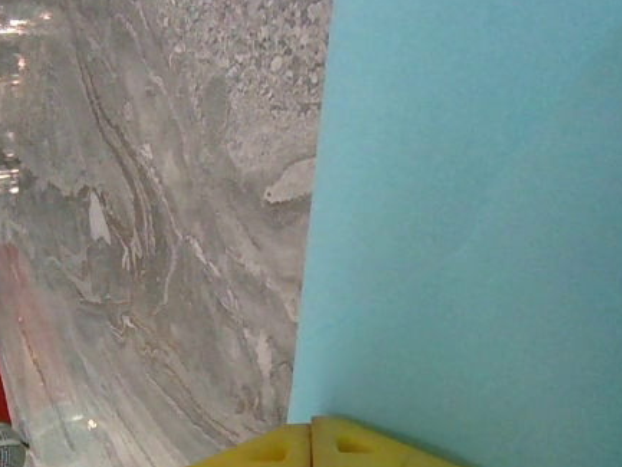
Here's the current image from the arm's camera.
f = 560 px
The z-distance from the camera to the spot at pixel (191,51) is 120 mm.
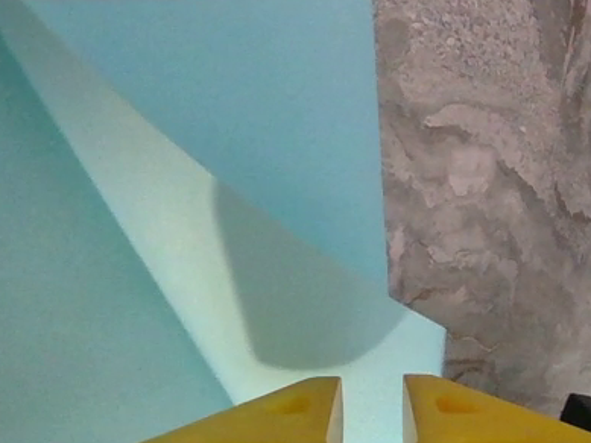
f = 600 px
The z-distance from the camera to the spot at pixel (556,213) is 212 mm.
